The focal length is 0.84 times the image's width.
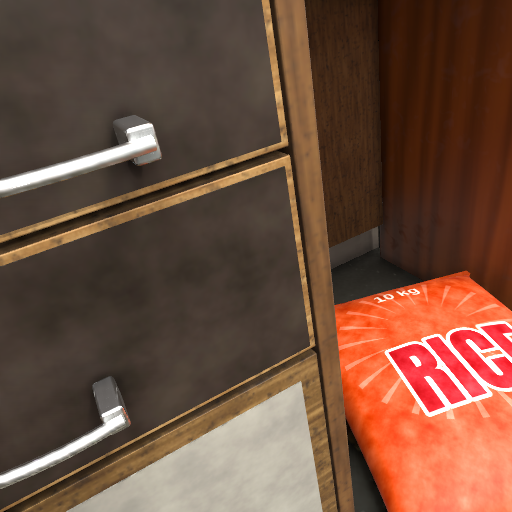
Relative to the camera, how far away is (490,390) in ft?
1.782

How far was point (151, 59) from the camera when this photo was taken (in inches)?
7.57

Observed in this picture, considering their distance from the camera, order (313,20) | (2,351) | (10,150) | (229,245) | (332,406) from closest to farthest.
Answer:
(10,150) < (2,351) < (229,245) < (332,406) < (313,20)

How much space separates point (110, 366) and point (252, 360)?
9.4cm

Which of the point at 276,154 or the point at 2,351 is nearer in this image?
the point at 2,351

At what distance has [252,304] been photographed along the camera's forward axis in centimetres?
27.4

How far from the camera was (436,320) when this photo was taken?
0.665 metres

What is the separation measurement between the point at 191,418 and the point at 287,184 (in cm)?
16.6

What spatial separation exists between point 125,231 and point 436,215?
0.791 meters

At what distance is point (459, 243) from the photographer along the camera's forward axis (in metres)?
0.852

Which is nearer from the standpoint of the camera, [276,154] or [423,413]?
[276,154]

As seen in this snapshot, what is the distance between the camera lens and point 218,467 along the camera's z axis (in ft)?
1.042

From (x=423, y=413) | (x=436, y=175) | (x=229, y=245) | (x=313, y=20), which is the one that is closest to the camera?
(x=229, y=245)

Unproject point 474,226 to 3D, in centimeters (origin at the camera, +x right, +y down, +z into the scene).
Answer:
(40.3, -5.4, 80.4)

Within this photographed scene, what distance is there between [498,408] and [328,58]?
63.4 centimetres

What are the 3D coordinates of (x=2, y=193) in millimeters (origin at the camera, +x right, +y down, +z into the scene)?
(-91, -22, 157)

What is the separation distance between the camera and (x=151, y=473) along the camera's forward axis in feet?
0.946

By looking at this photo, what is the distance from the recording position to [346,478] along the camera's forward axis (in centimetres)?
41.4

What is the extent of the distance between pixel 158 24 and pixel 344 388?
547 mm

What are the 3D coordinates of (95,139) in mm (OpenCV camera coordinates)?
(-71, -52, 194)

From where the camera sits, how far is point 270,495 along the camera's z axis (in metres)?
0.362

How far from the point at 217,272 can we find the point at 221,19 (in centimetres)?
12.9

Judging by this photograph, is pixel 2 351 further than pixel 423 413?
No
